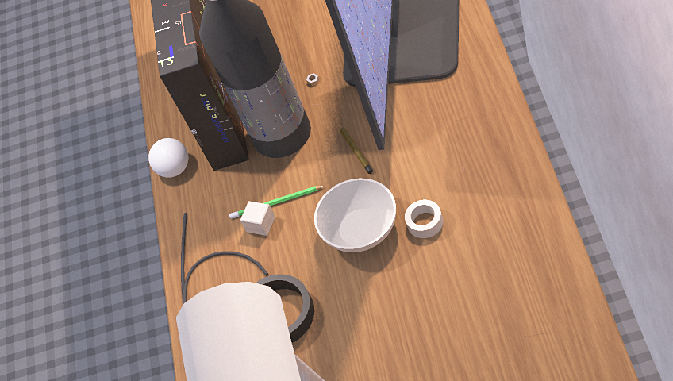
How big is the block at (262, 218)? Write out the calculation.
True span ≈ 4.4 cm
Edges: (242, 215), (273, 221)
Span in the image = √((273 - 242)² + (221 - 215)²) = 32 px
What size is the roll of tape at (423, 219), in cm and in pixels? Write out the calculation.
True span ≈ 5.2 cm
Edges: (417, 200), (429, 237)
Span in the image = √((429 - 417)² + (237 - 200)²) = 39 px
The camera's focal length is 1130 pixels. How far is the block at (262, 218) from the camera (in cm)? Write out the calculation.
Distance from the camera = focal length × true span / span in the image = 1130 × 4.4 / 32 = 155.4 cm
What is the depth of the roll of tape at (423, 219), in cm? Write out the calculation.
Distance from the camera = focal length × true span / span in the image = 1130 × 5.2 / 39 = 150.7 cm
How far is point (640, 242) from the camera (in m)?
1.879
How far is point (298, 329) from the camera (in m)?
1.423
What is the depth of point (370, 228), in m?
1.502
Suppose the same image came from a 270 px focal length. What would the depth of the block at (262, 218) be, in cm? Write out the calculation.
Distance from the camera = focal length × true span / span in the image = 270 × 4.4 / 32 = 37.1 cm
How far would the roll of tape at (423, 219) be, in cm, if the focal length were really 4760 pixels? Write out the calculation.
Distance from the camera = focal length × true span / span in the image = 4760 × 5.2 / 39 = 634.7 cm
